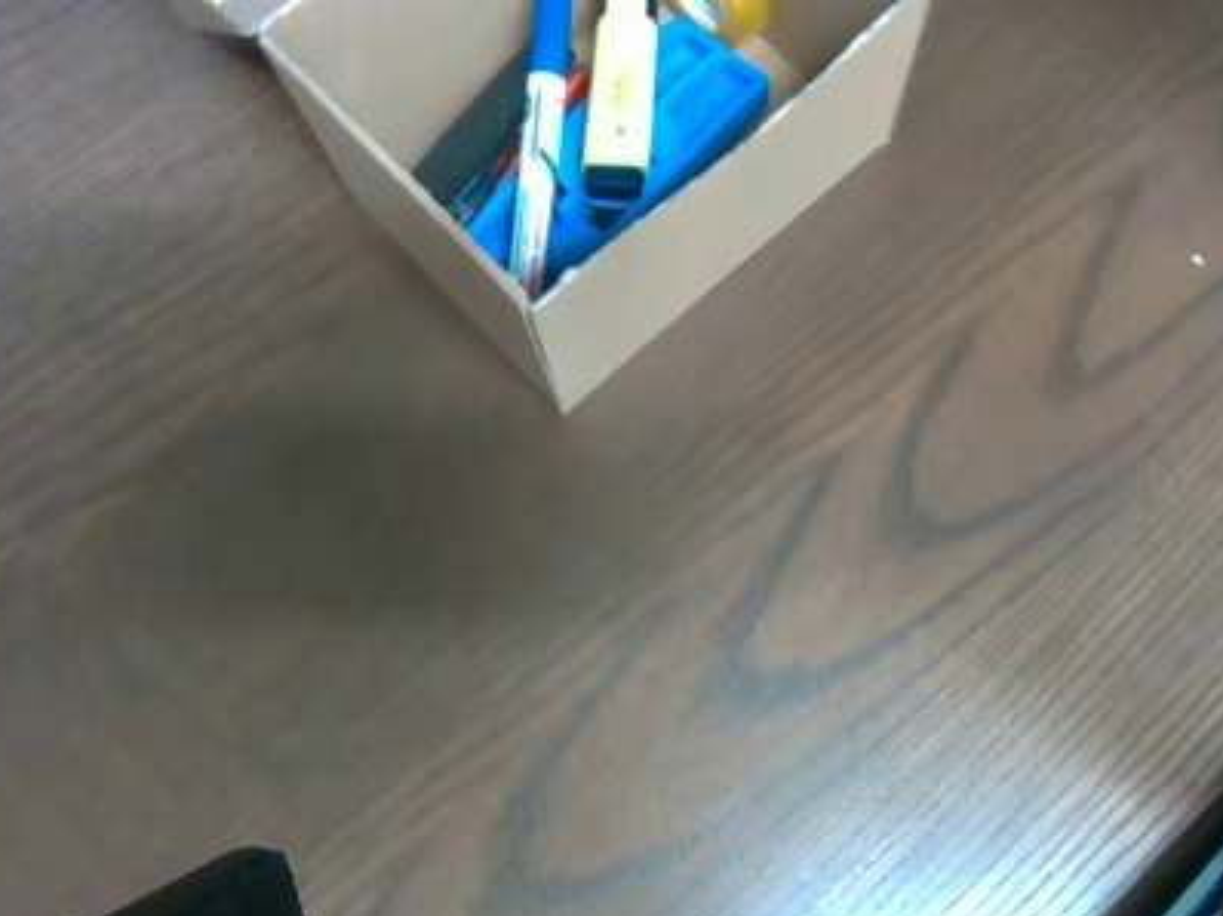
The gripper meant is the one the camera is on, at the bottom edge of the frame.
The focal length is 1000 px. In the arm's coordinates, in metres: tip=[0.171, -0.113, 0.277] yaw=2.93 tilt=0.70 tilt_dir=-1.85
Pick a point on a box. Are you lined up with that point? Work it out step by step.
Box: pixel (385, 63)
Spot straight below the gripper: (705, 829)
Error right in the picture ≈ -0.127 m
Error up in the picture ≈ 0.281 m
Picture right, in the arm's axes = (cos(yaw), sin(yaw)) = (cos(2.93), sin(2.93)) = (-0.978, 0.210)
Picture up, in the arm's axes = (-sin(yaw), cos(yaw)) = (-0.210, -0.978)
Move = error right * picture right + error up * picture up = -0.127 * (-0.978, 0.210) + 0.281 * (-0.210, -0.978) = (0.065, -0.301) m
New position = tip + move = (0.171, -0.113) + (0.065, -0.301) = (0.236, -0.414) m
Distance to move = sqrt(0.065^2 + (-0.301)^2) = 0.308 m
Lined up (within 0.02 m)? 0.308 >= 0.02, so no
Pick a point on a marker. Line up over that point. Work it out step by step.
Marker: pixel (548, 63)
Spot straight below the gripper: (705, 829)
Error right in the picture ≈ -0.067 m
Error up in the picture ≈ 0.289 m
Picture right, in the arm's axes = (cos(yaw), sin(yaw)) = (cos(2.93), sin(2.93)) = (-0.978, 0.210)
Picture up, in the arm's axes = (-sin(yaw), cos(yaw)) = (-0.210, -0.978)
Move = error right * picture right + error up * picture up = -0.067 * (-0.978, 0.210) + 0.289 * (-0.210, -0.978) = (0.005, -0.297) m
New position = tip + move = (0.171, -0.113) + (0.005, -0.297) = (0.176, -0.410) m
Distance to move = sqrt(0.005^2 + (-0.297)^2) = 0.297 m
Lined up to begin with (within 0.02 m)? 0.297 >= 0.02, so no
